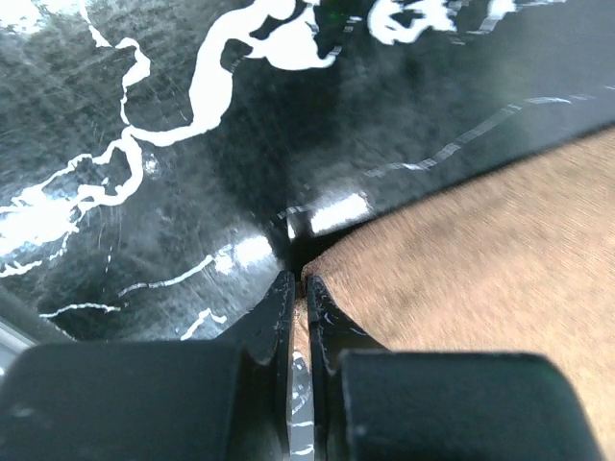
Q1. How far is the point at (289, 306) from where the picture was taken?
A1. 107 mm

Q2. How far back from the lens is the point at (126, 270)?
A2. 149 mm

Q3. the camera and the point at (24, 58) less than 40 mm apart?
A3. no

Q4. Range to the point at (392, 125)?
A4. 124 mm

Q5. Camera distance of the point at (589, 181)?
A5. 147 mm

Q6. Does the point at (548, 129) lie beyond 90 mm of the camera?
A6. yes

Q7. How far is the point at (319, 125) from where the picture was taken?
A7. 121 mm

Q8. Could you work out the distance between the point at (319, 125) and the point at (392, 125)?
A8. 24 mm

